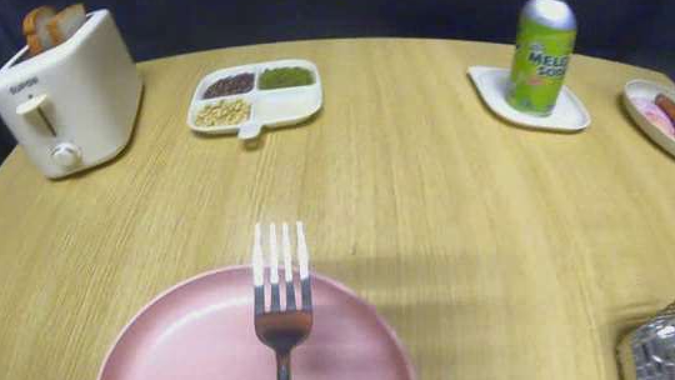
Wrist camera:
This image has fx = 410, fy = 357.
So how far away from us is the spot at pixel (x=391, y=110) in this picture?
roughly 47.7 cm
How far away does the spot at pixel (x=219, y=309) sit from the point where this was shot?
roughly 27.3 cm
Please report the distance between the lens and the spot at pixel (x=223, y=245).
roughly 33.2 cm
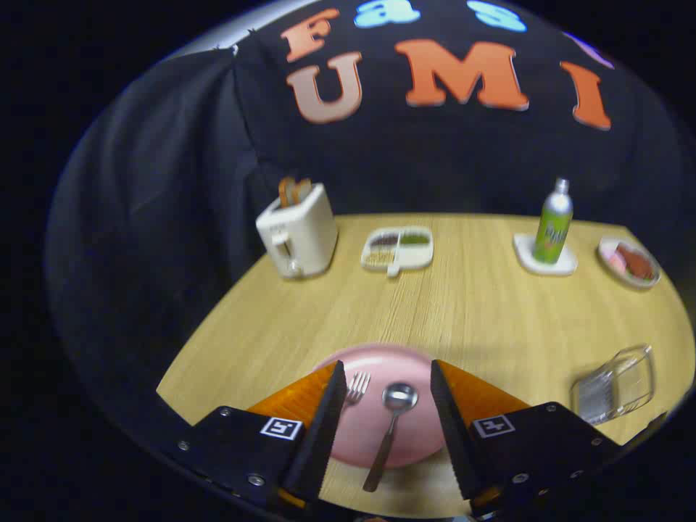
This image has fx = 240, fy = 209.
So how far away from us is the spot at pixel (x=262, y=307) in this picture?
roughly 48.2 cm
How far away does the spot at pixel (x=373, y=444) sit from the point where this was shot?
roughly 19.8 cm
Please report the distance between the lens and the spot at pixel (x=367, y=175).
roughly 76.8 cm
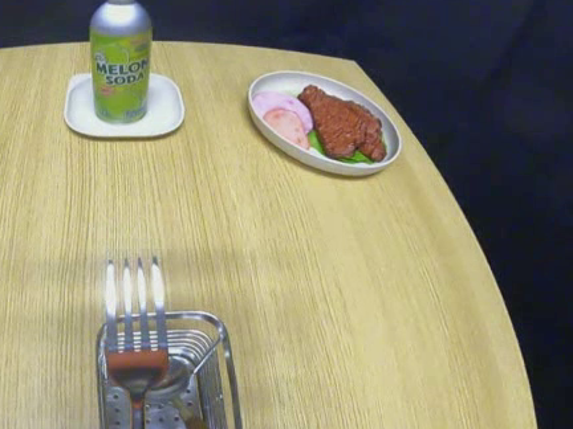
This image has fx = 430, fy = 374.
So how far away from us is the spot at pixel (x=60, y=58) in this picture?
roughly 55.7 cm
How far away does the spot at pixel (x=309, y=5) sit from the point where this was shot?
roughly 70.0 cm
Please report the distance between the lens and the spot at pixel (x=299, y=366).
roughly 32.6 cm
